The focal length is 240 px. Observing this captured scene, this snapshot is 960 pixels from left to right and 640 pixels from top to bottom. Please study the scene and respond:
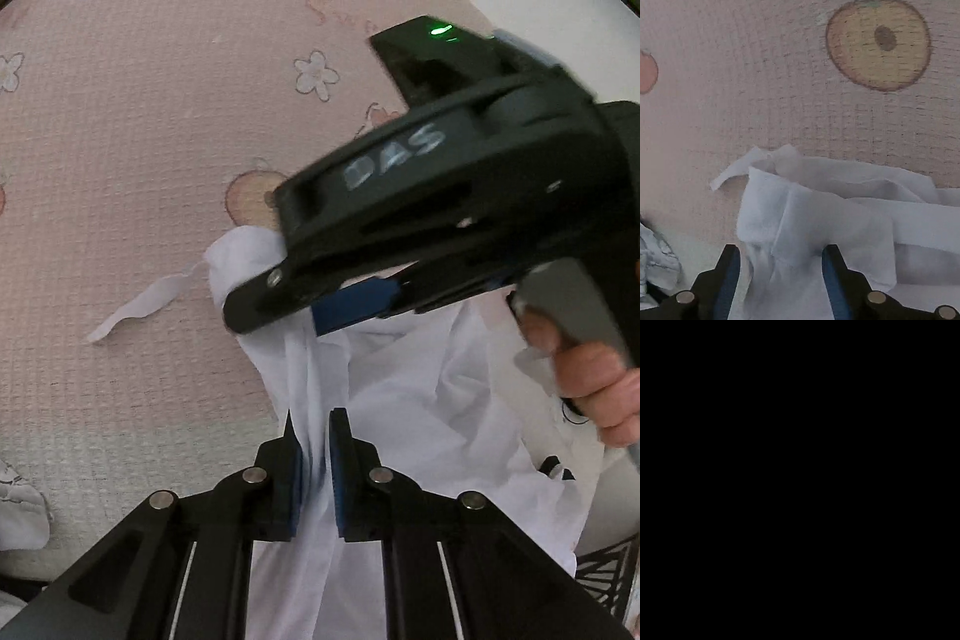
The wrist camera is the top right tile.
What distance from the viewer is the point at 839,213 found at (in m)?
0.114

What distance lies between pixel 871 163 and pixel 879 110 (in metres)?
0.042

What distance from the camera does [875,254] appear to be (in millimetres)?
121

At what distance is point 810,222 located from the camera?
109 millimetres

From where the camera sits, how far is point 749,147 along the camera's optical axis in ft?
0.683

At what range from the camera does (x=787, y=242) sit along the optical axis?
0.109 meters

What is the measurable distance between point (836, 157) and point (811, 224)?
0.095 meters

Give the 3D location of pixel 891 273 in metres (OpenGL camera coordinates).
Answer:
(0.054, -0.063, -0.121)

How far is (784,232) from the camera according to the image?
0.107 m

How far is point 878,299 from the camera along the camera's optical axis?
0.223 feet

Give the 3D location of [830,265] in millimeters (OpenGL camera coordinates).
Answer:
(13, -43, -93)

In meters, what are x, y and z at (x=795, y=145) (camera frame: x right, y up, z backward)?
(-0.004, 0.012, -0.198)

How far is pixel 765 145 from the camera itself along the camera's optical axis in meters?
0.205

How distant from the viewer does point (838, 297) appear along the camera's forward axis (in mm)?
77
